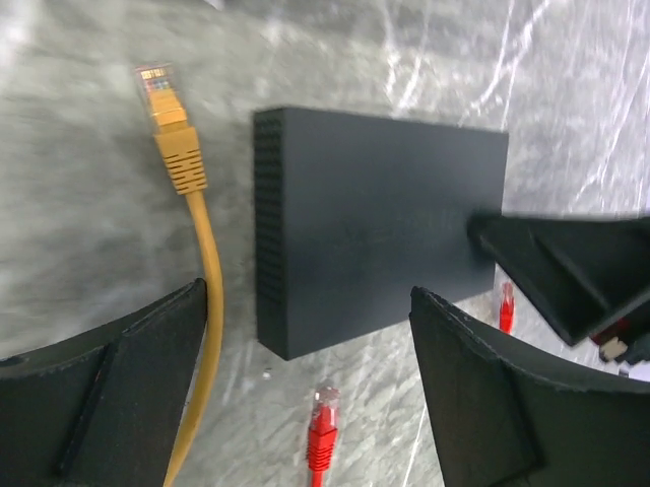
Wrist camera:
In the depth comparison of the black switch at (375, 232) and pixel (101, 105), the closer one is pixel (101, 105).
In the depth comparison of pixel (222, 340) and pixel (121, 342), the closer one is pixel (121, 342).
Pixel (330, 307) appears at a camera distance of 0.170 meters.
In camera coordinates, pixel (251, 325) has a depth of 0.177 meters.
